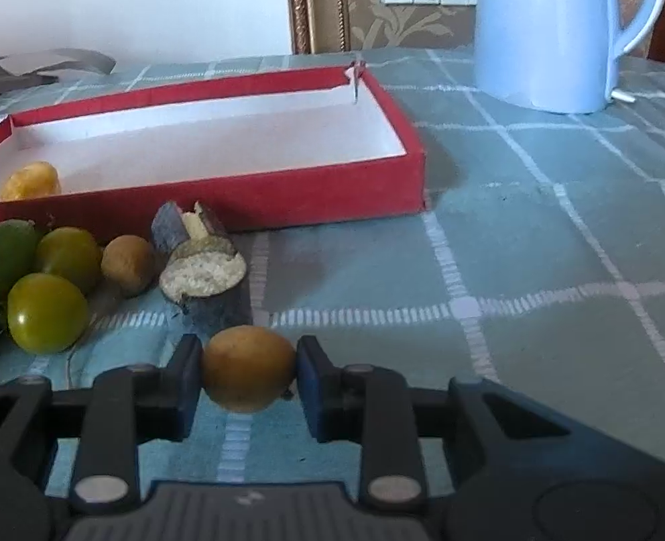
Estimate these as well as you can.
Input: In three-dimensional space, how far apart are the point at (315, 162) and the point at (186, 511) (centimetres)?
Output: 28.6 centimeters
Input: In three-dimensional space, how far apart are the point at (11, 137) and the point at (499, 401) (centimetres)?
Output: 43.6 centimeters
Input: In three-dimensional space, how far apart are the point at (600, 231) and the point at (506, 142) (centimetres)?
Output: 12.6 centimeters
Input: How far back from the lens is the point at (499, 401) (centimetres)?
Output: 8.6 centimeters
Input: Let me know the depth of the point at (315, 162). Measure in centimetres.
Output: 32.1 centimeters
